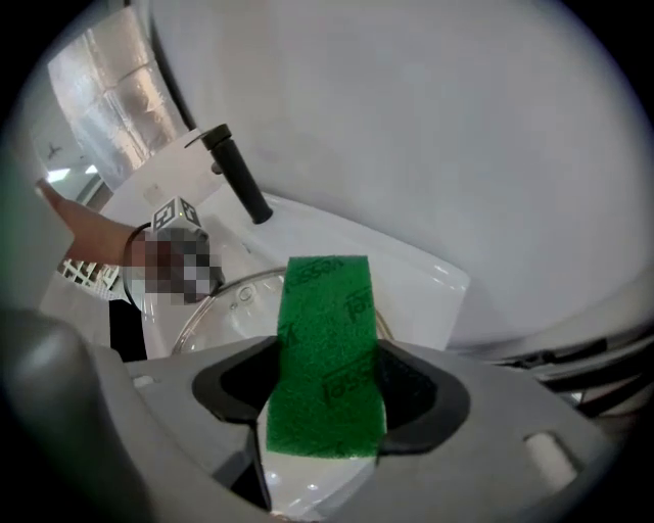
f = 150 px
In the actual world, the point at (219, 154) is how far from the point at (356, 228)? (Unit: cm) Number only. 22.9
how far away is the point at (365, 335) from the camera in this shot
(Unit: cm) Number only. 8.9
Which object, the point at (356, 228) or the point at (386, 275), has more distance to the camera? point at (356, 228)
Between the point at (332, 384) and the point at (219, 154), what's closest to the camera? point at (332, 384)
I want to know how far the point at (306, 302) is from the camera. (Unit: cm) Number only. 10.0
Is distance camera to the point at (291, 133) smaller than 10 cm? no
